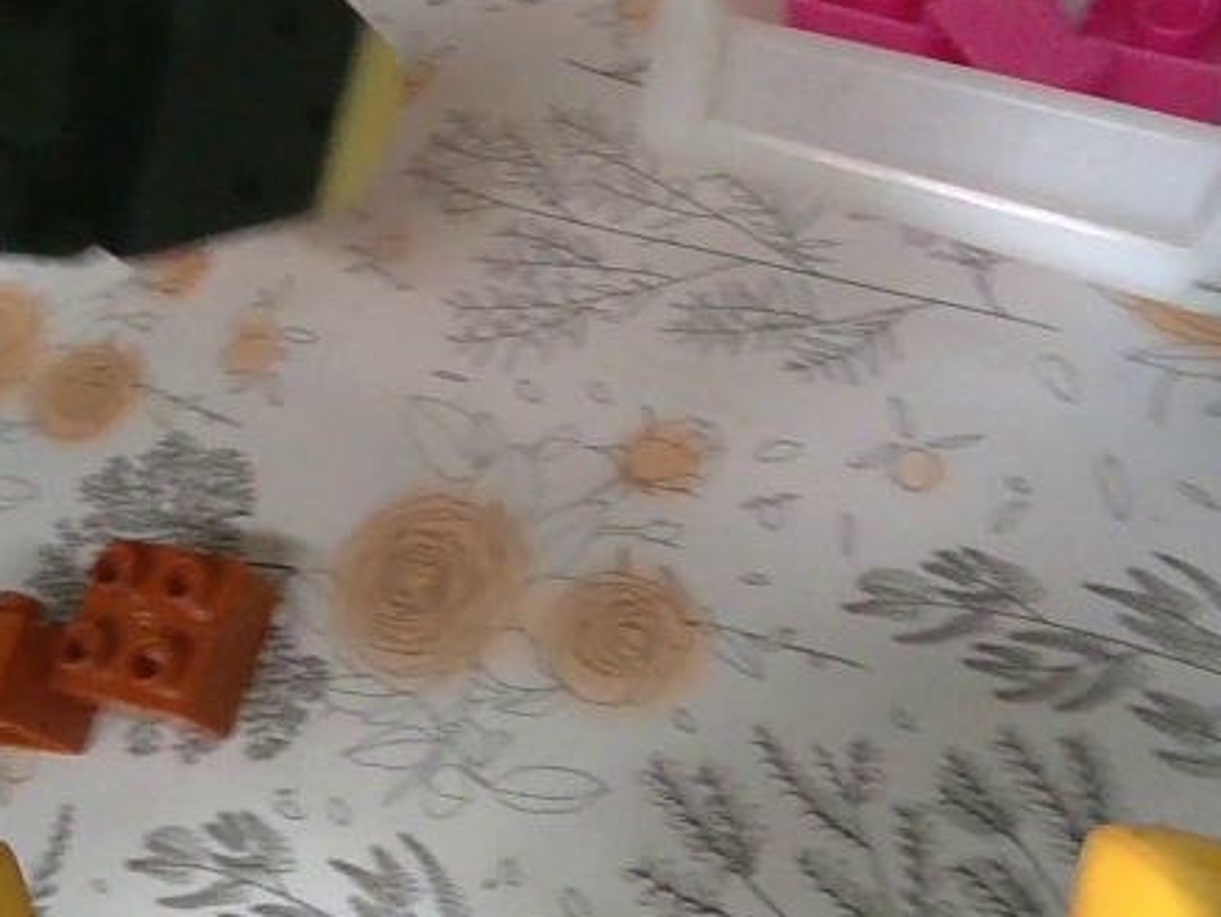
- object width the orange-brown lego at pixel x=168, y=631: 35 mm.
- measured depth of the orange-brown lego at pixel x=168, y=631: 205 mm.
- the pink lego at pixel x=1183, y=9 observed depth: 214 mm.
